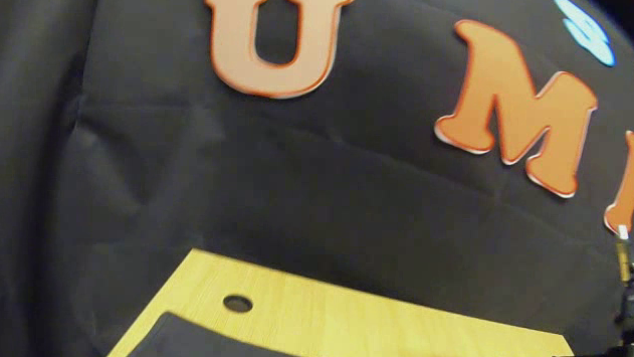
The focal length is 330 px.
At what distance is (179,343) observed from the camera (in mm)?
389

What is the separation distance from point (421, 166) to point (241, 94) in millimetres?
386

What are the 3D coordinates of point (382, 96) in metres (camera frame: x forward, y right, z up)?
(0.609, 0.135, 0.185)

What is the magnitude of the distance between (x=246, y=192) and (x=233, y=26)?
39.9cm

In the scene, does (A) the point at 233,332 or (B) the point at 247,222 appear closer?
(A) the point at 233,332

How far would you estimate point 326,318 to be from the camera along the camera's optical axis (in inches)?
22.96

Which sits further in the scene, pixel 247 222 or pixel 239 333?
pixel 247 222

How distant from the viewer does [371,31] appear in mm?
574

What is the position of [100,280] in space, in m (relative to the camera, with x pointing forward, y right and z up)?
(0.673, -0.571, -0.290)

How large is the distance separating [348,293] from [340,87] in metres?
0.499

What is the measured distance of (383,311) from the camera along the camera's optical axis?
0.663m

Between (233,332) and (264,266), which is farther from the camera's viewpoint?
(264,266)

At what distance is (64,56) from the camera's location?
0.504 metres

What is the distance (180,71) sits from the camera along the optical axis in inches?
23.37

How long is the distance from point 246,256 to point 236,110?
0.380 metres

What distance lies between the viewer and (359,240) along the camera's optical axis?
0.692m

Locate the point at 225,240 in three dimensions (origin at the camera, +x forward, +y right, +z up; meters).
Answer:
(0.709, -0.211, -0.163)

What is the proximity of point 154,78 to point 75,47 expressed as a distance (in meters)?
0.214

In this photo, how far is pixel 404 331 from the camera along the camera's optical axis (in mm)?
603

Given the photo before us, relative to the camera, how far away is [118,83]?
58.9 centimetres

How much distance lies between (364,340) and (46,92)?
869 millimetres
